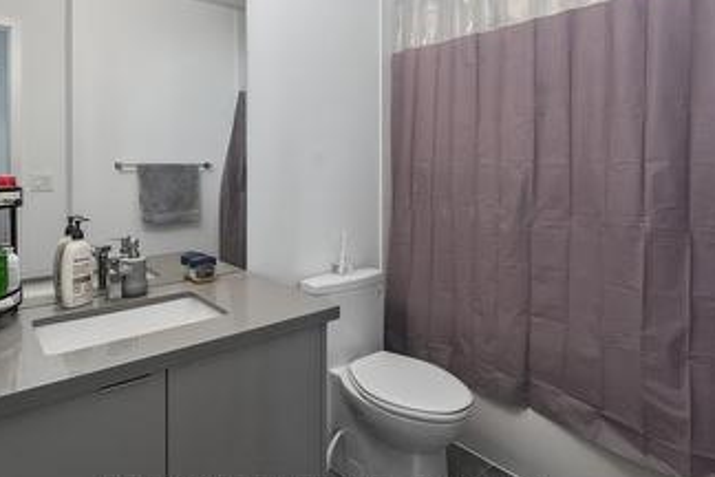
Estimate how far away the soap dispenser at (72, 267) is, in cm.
129.6
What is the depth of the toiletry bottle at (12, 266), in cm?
119.7
